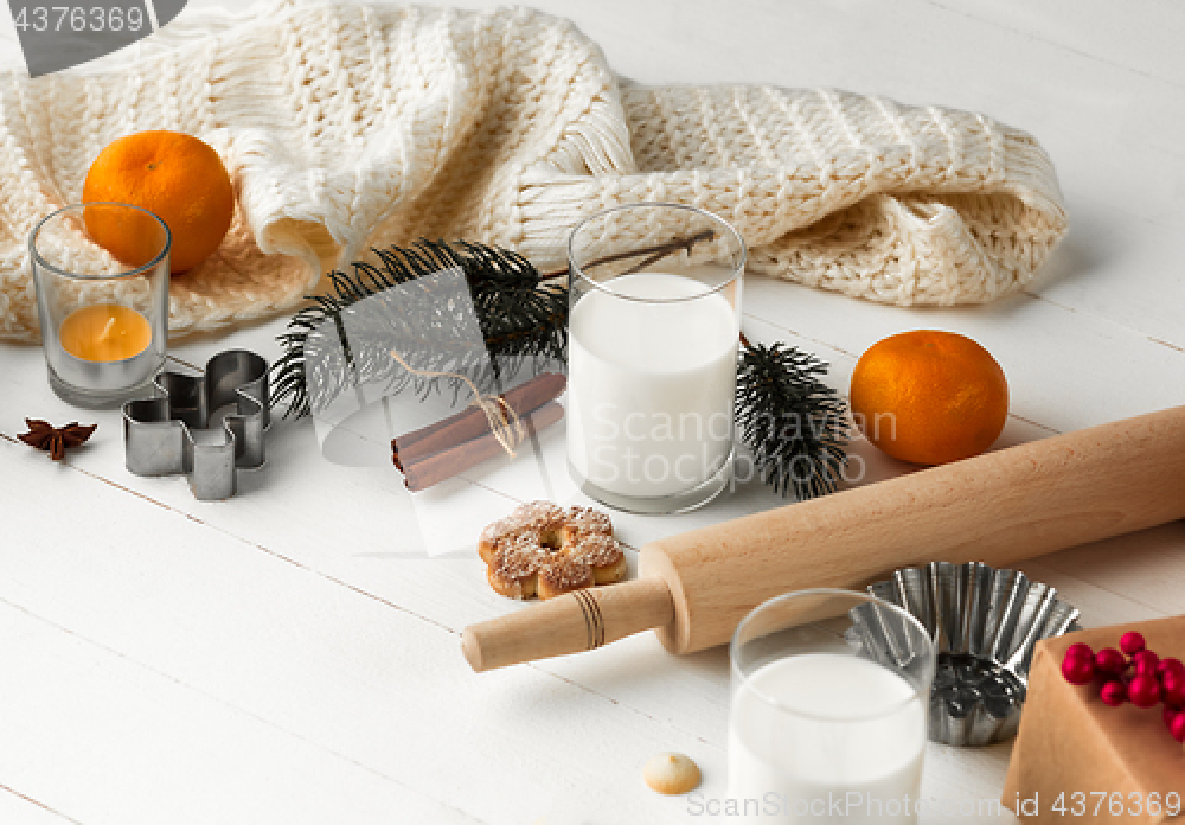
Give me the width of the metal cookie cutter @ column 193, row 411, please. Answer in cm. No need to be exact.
6 cm.
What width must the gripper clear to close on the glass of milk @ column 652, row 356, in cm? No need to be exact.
6 cm.
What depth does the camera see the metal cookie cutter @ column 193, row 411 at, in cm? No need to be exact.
82 cm.
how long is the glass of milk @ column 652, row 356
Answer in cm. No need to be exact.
12 cm.
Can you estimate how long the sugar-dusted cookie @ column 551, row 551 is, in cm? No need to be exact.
5 cm.
